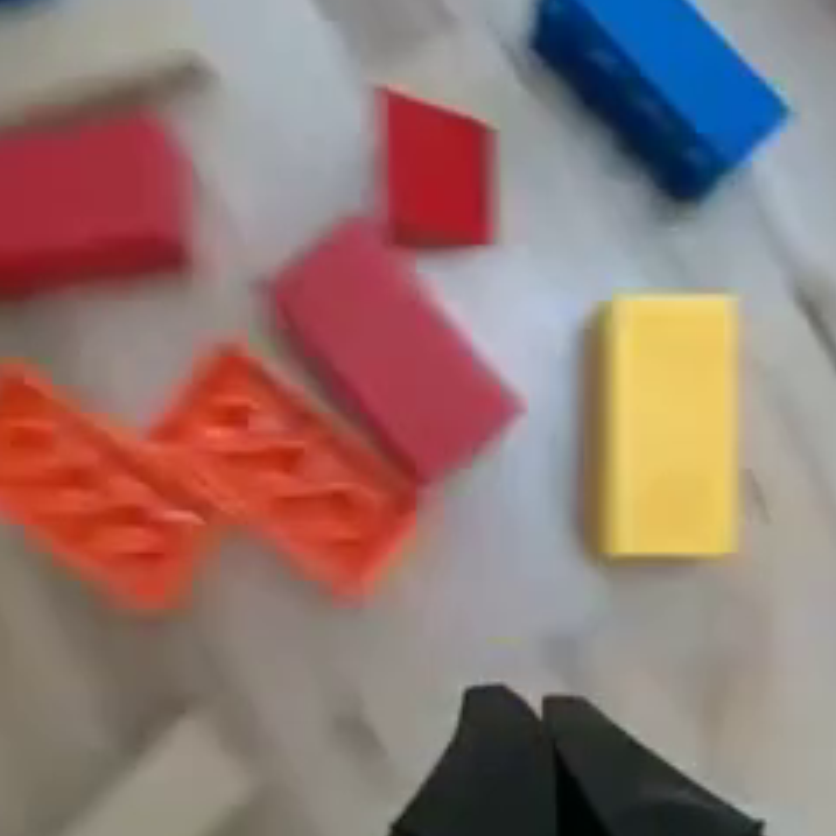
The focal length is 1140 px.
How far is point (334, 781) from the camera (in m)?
0.294
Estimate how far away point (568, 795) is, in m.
0.085
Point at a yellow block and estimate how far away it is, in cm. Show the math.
Location: (659, 424)
Edges: (659, 292), (659, 561)
Apparent size = 561 - 292 = 269 px
True size ≈ 6.2 cm
Distance from the camera = focal length · true size / apparent size = 1140 · 6.2 / 269 = 26.3 cm
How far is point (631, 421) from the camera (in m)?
0.264
